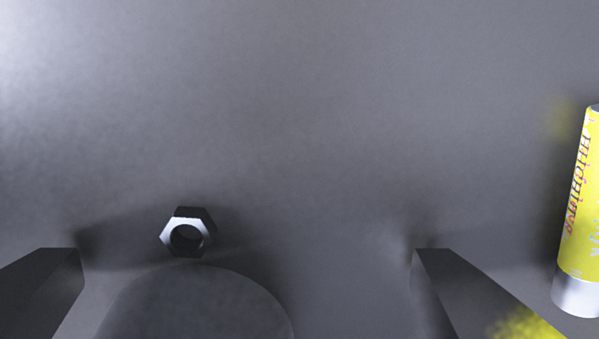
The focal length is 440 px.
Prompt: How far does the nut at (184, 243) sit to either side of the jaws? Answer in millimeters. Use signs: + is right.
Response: -13

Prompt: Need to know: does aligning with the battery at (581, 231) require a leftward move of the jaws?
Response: no

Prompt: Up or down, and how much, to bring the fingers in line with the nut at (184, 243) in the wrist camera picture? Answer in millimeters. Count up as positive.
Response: 5

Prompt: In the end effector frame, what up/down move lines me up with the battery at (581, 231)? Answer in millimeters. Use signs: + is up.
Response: 12

